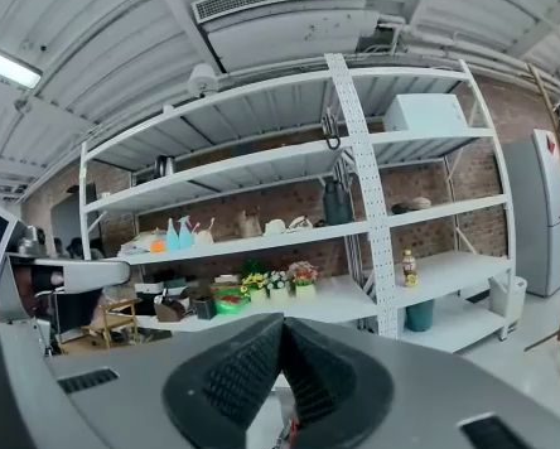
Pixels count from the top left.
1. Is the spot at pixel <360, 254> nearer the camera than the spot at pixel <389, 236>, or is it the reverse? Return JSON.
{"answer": "spot at pixel <389, 236>"}
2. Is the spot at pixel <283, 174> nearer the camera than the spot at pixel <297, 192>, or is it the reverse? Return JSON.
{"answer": "spot at pixel <283, 174>"}
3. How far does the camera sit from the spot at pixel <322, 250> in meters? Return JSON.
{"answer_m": 1.52}
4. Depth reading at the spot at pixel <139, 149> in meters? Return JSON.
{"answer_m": 1.27}
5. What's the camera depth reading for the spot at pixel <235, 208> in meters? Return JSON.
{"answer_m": 1.60}
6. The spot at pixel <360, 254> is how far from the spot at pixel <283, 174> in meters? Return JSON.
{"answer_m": 0.84}
